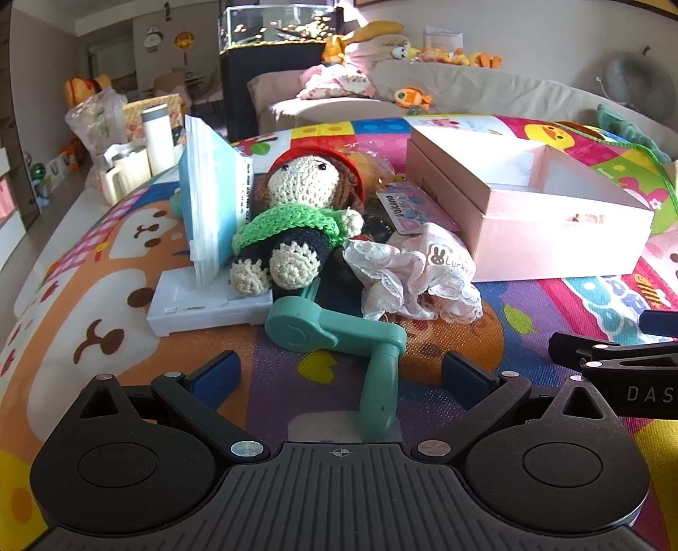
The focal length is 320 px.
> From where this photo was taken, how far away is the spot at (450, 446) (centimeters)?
6.2 cm.
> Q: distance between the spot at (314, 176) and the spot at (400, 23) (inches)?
82.3 in.
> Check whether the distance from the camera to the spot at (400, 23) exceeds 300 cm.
No.
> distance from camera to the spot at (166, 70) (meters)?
3.742 m.
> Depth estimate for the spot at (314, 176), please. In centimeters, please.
20.0 cm.
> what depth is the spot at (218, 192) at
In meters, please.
0.173 m.
